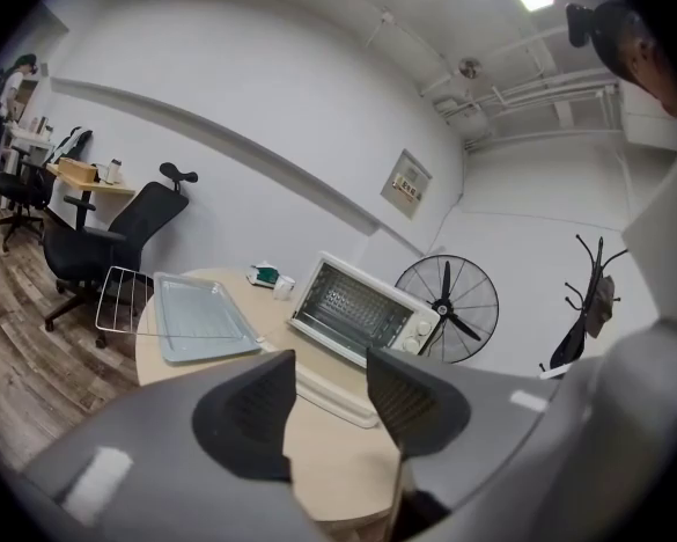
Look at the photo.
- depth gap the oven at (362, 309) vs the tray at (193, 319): 427 millimeters
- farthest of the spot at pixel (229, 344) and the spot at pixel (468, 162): the spot at pixel (468, 162)
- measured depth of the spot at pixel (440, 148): 1536 millimeters
